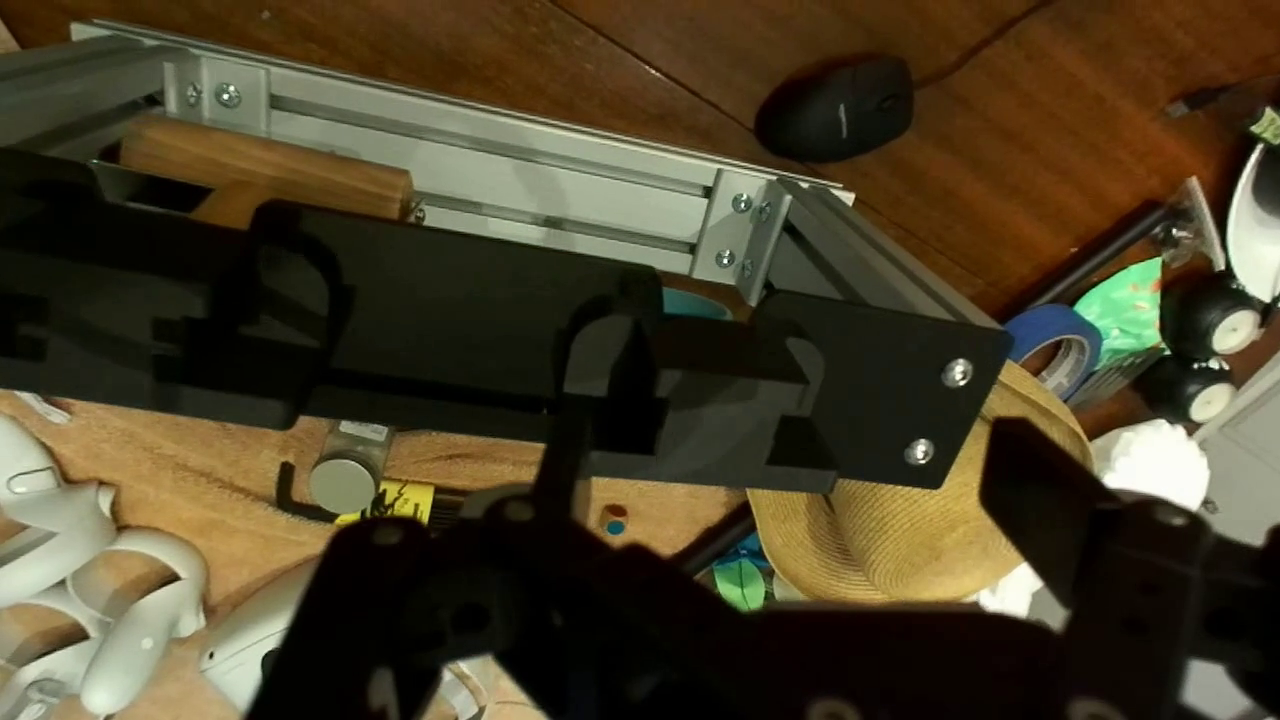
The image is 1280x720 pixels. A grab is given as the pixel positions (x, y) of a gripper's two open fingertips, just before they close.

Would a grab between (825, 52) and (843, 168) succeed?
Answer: No

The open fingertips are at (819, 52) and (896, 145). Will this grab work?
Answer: Yes

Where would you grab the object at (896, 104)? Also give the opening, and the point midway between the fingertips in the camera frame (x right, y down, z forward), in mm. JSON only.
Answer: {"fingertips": [[784, 79], [877, 154]], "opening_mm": 90, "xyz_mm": [130, -170, 512]}

